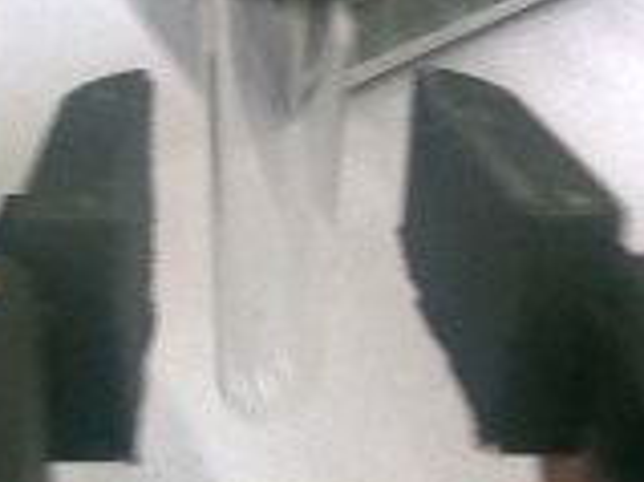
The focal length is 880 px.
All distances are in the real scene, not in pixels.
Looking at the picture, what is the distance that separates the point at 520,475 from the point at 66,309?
0.134 meters

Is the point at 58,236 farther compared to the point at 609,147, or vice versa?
the point at 609,147

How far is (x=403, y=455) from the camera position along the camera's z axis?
19.1cm

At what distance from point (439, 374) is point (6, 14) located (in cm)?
18.3

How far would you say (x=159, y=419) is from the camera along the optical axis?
194 millimetres

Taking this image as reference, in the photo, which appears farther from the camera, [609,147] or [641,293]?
[609,147]

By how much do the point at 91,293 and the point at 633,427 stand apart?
0.045 m

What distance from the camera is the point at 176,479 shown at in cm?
18.6

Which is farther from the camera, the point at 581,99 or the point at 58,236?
the point at 581,99

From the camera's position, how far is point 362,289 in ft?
0.706

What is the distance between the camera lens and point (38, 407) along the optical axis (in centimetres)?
6.1

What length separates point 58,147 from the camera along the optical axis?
0.088 metres

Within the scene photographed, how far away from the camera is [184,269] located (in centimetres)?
21.8

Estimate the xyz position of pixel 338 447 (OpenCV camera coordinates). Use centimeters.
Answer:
(0.3, 4.3, 19.2)

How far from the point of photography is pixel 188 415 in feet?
0.638

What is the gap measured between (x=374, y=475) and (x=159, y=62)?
0.140 m

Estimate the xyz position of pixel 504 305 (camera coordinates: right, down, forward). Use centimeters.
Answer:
(1.6, 0.5, 8.0)

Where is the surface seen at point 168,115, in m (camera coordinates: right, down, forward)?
(-0.045, -0.036, 0.250)

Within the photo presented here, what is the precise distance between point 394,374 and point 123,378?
0.127 metres

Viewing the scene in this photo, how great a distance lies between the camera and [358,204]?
23.1 centimetres

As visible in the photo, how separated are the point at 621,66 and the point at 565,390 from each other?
0.663 feet
